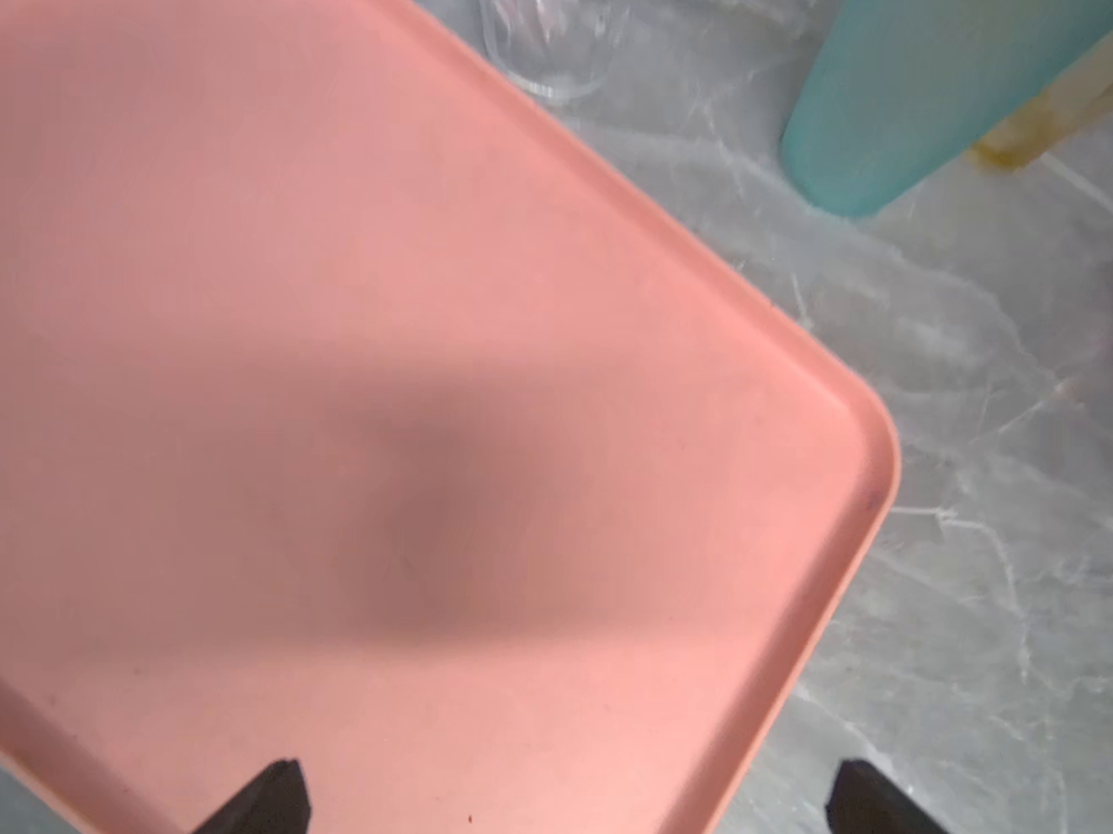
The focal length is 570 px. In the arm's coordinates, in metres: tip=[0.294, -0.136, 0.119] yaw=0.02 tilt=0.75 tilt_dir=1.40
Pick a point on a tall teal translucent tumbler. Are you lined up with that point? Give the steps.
Tall teal translucent tumbler: at (952, 37)
Where the gripper would land if it went straight down: (529, 709)
Gap right in the image ≈ 0.120 m
Gap up in the image ≈ 0.191 m
Image right, in the arm's axes = (cos(yaw), sin(yaw)) = (cos(0.02), sin(0.02)) = (1.000, 0.020)
Image up, in the arm's axes = (-sin(yaw), cos(yaw)) = (-0.020, 1.000)
Move = gap right × image right + gap up × image up = 0.120 × (1.000, 0.020) + 0.191 × (-0.020, 1.000) = (0.116, 0.193) m
Goal = tip + move = (0.294, -0.136) + (0.116, 0.193) = (0.410, 0.057) m
Length of the move = √(0.116² + 0.193²) = 0.225 m
Lined up (within 0.02 m)? 0.225 ≥ 0.02, so no
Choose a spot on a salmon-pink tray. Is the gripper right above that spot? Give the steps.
Salmon-pink tray: at (318, 443)
Where the gripper would land if it went straight down: (529, 709)
Gap right in the image ≈ -0.077 m
Gap up in the image ≈ 0.087 m
Image right, in the arm's axes = (cos(yaw), sin(yaw)) = (cos(0.02), sin(0.02)) = (1.000, 0.020)
Image up, in the arm's axes = (-sin(yaw), cos(yaw)) = (-0.020, 1.000)
Move = gap right × image right + gap up × image up = -0.077 × (1.000, 0.020) + 0.087 × (-0.020, 1.000) = (-0.079, 0.085) m
Goal = tip + move = (0.294, -0.136) + (-0.079, 0.085) = (0.215, -0.051) m
Length of the move = √((-0.079)² + 0.085²) = 0.116 m
Lined up (within 0.02 m)? 0.116 ≥ 0.02, so no
